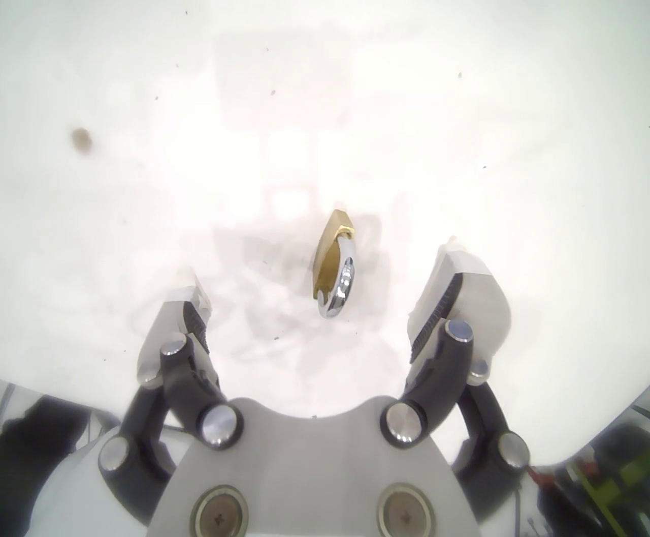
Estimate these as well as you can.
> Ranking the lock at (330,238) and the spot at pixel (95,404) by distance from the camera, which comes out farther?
The farther one is the spot at pixel (95,404).
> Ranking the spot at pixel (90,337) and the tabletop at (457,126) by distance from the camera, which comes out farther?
The farther one is the spot at pixel (90,337).
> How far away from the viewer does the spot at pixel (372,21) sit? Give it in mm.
The spot at pixel (372,21) sits about 111 mm away.
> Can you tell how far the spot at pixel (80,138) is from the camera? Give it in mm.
Estimated at 125 mm.
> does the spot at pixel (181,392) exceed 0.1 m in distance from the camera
No.
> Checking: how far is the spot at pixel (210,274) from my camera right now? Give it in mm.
I'd say 162 mm.
